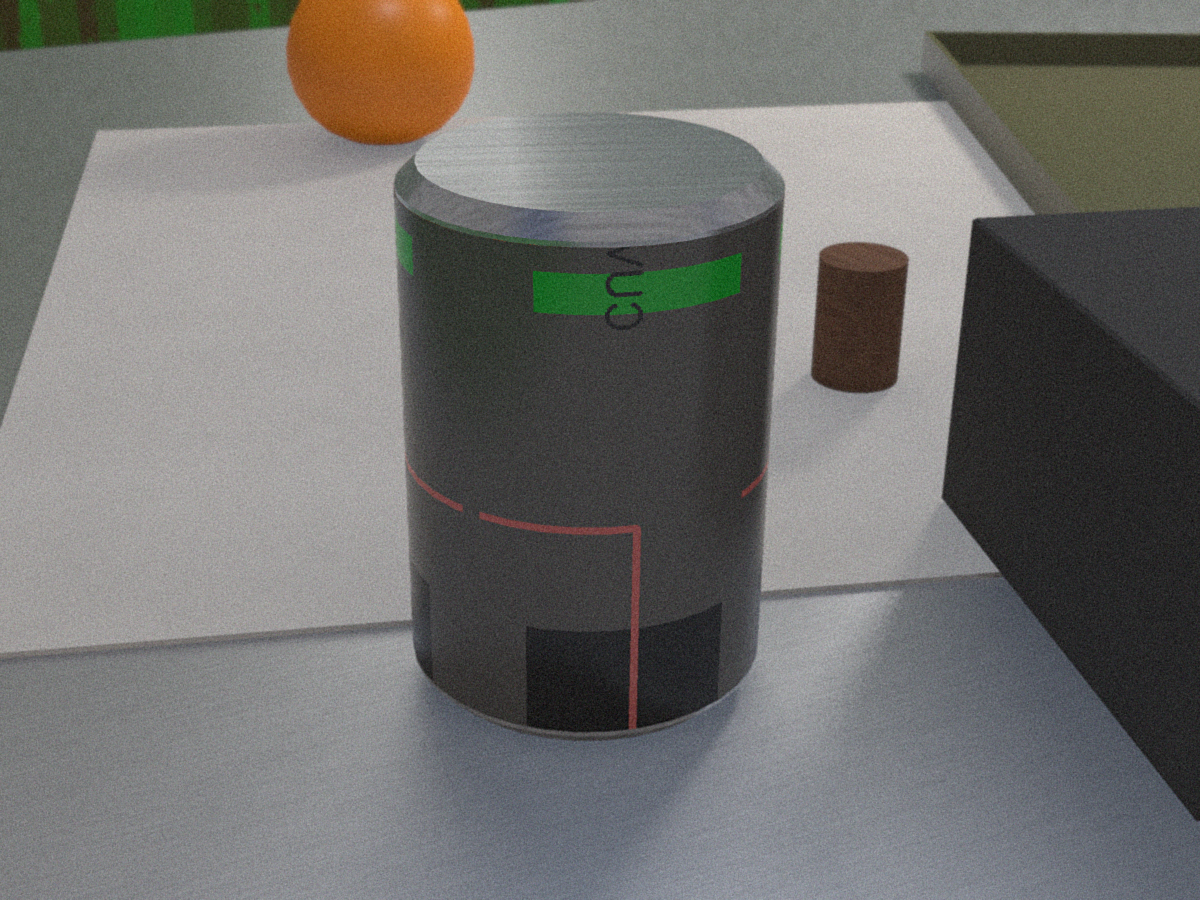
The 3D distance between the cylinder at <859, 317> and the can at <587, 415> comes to 19.9 cm.
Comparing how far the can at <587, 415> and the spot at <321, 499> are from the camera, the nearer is the can at <587, 415>.
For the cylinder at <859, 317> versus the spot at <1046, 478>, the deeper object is the cylinder at <859, 317>.
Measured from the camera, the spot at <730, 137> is 33.8 cm away.
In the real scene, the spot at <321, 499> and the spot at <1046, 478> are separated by 17.9 cm, point to point.
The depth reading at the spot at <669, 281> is 29.9 cm.
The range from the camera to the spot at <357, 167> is 69.5 cm.
